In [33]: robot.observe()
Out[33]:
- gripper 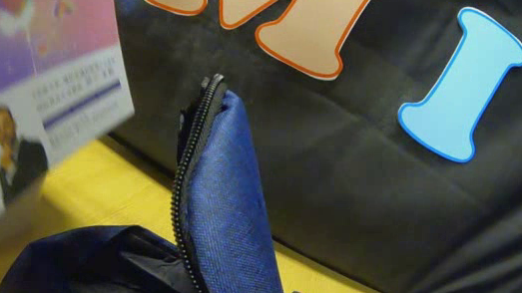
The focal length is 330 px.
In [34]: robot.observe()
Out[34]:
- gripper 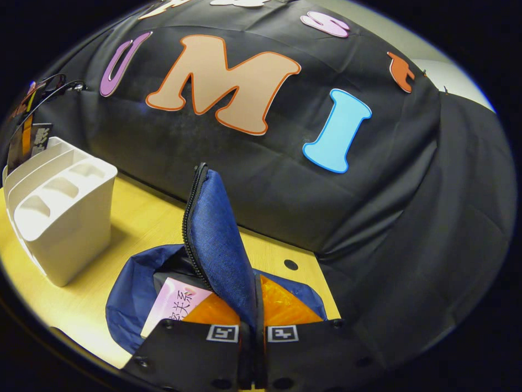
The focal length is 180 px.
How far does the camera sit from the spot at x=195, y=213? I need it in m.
0.105 metres.

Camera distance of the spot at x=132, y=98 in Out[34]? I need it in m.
0.382 metres.

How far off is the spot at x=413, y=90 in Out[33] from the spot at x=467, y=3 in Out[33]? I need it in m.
0.222 metres.

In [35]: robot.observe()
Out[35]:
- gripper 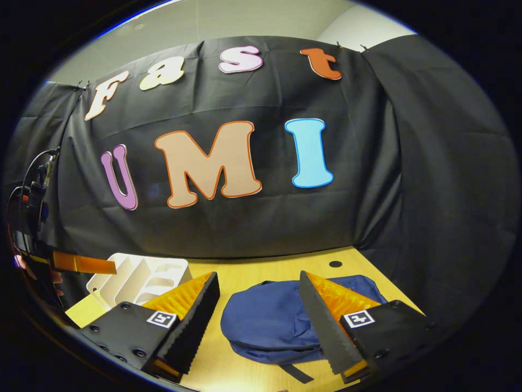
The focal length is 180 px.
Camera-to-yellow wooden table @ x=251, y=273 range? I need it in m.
0.648 metres.

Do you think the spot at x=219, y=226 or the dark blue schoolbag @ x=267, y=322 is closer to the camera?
The dark blue schoolbag @ x=267, y=322.

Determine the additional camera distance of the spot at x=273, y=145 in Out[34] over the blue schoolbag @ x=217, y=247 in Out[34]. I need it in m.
0.411 metres.

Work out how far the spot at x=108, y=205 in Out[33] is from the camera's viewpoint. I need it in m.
0.483 metres.

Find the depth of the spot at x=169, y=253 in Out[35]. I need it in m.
0.717 metres.

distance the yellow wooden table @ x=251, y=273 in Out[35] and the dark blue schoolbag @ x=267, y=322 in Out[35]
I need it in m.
0.359 metres.

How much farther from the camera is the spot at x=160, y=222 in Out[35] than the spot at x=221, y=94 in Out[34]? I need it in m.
0.256 metres.

